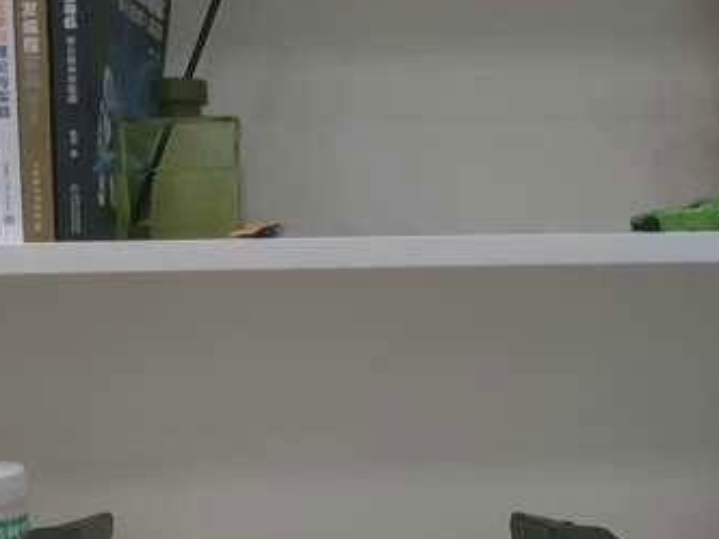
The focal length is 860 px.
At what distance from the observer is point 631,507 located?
78.3cm

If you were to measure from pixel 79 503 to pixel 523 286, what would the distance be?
428 mm

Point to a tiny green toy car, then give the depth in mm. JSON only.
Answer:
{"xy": [698, 213], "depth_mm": 584}

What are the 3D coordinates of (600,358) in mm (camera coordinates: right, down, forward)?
(212, 80, 776)

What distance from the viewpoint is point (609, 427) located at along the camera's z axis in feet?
2.555

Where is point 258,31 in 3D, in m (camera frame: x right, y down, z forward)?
(-0.086, -0.200, 0.731)

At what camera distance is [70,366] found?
71.2cm

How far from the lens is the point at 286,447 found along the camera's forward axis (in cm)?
73.9

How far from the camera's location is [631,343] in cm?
78.0

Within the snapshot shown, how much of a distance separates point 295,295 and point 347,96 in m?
0.175

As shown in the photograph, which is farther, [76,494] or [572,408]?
[572,408]

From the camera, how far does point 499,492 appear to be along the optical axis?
0.766 meters

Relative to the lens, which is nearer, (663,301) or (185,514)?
(185,514)

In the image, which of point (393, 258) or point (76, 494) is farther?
point (76, 494)

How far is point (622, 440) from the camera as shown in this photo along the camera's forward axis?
0.781m

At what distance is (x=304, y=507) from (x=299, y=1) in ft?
1.433

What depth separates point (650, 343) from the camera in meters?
0.782

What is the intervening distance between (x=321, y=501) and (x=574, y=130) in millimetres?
390
